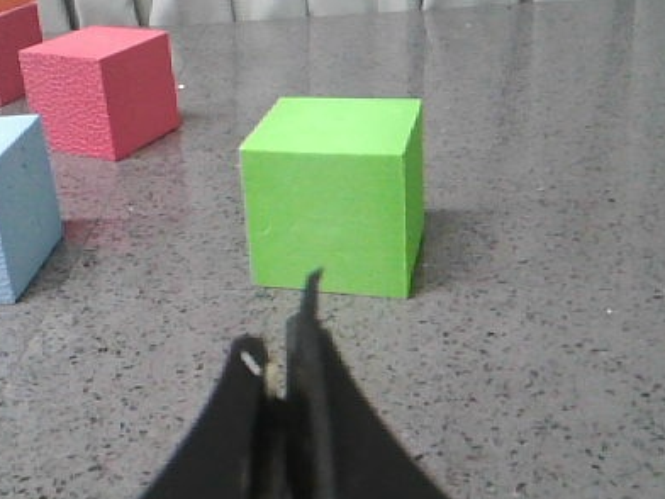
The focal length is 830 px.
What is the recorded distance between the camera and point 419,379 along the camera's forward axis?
0.910 ft

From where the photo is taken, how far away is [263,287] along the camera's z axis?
33.1cm

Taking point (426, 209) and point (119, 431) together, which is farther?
point (426, 209)

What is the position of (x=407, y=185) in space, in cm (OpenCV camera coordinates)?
(2.7, -2.3, 30.5)

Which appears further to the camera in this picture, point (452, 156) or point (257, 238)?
point (452, 156)

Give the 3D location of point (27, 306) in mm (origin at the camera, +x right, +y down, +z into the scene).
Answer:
(-121, 23, 328)

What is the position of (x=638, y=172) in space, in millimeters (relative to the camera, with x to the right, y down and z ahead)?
(146, -38, 413)

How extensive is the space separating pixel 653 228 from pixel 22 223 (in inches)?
10.27

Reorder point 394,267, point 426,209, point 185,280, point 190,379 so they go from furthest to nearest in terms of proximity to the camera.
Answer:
point 426,209
point 185,280
point 394,267
point 190,379

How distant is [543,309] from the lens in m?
0.310

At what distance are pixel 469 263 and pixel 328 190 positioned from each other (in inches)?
2.86

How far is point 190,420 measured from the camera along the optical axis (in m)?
0.263

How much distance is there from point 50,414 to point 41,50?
10.05 inches

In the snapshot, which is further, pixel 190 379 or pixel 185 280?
pixel 185 280

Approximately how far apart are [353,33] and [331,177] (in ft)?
1.369

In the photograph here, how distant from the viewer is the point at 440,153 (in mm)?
445

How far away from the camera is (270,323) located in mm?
309

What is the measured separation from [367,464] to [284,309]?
235 millimetres

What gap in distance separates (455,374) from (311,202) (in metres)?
0.079

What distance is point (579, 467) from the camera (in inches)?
9.54

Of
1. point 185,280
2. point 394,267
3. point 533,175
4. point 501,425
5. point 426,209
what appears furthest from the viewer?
point 533,175

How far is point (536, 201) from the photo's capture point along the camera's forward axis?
390 millimetres

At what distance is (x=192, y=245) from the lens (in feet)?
1.200
